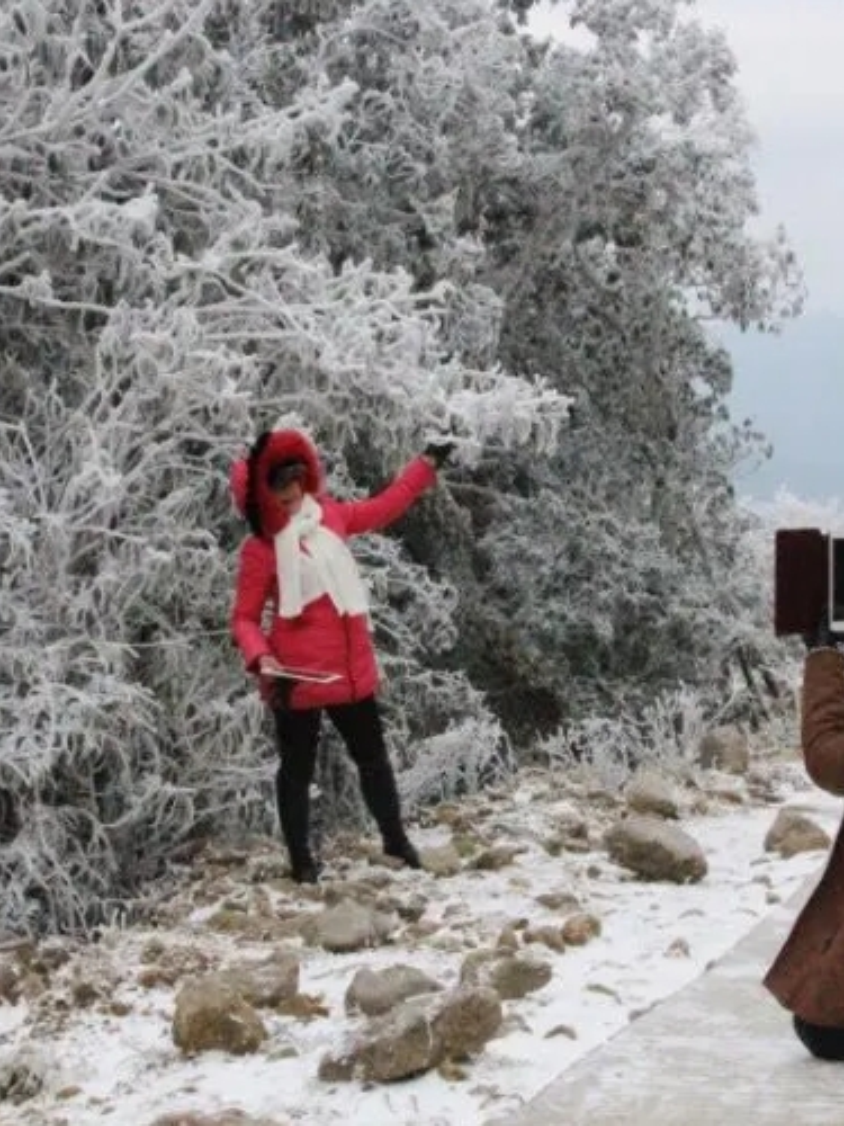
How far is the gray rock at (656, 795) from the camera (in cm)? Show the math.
Edge pixels: (624, 795), (678, 795)
Actual span ≈ 25.7 cm
Span in the image = 678 - 624 = 54 px
Focal length ≈ 1990 px
Depth = focal length · actual span / span in the image = 1990 · 25.7 / 54 = 947.1 cm
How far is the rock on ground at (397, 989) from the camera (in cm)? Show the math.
Edge pixels: (347, 1010), (429, 976)
Actual span ≈ 25.8 cm
Span in the image = √((429 - 347)² + (1010 - 976)²) = 89 px
Depth = focal length · actual span / span in the image = 1990 · 25.8 / 89 = 576.9 cm
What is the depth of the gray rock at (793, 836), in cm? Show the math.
Edge pixels: (764, 837), (830, 837)
Actual span ≈ 28.5 cm
Span in the image = 830 - 764 = 66 px
Depth = focal length · actual span / span in the image = 1990 · 28.5 / 66 = 859.3 cm
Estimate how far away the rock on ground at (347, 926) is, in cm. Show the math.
Edge pixels: (311, 936), (391, 917)
Actual span ≈ 27.9 cm
Span in the image = √((391 - 311)² + (936 - 917)²) = 82 px
Depth = focal length · actual span / span in the image = 1990 · 27.9 / 82 = 677.1 cm
